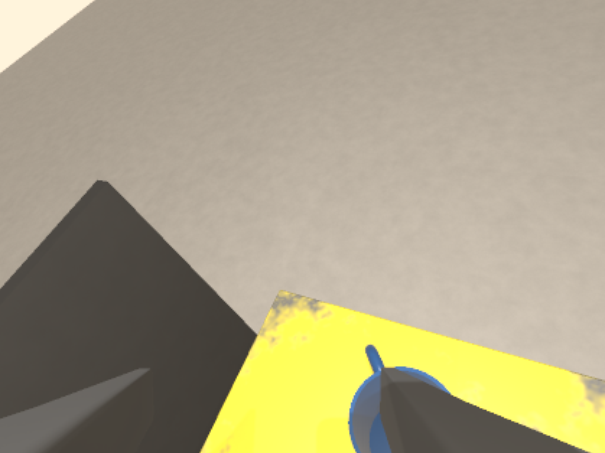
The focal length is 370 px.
The camera is separated from point (x=286, y=315) by 1.5 ft.
The estimated depth of point (x=318, y=188) from the camera is 4.9 ft.
From where the picture was taken, point (x=215, y=260) is about 4.6 ft away.
The estimated depth of point (x=559, y=243) from the camera is 3.6 ft.
Seen from the camera, point (x=448, y=121) lies at a depth of 5.0 ft.
In this image, the depth of point (x=306, y=214) is roughly 4.7 ft.
Point (x=286, y=315) and point (x=306, y=214) sit about 3.3 ft from each other.
In the real scene, point (x=215, y=260) and point (x=376, y=221) are separated by 2.0 ft, point to point.
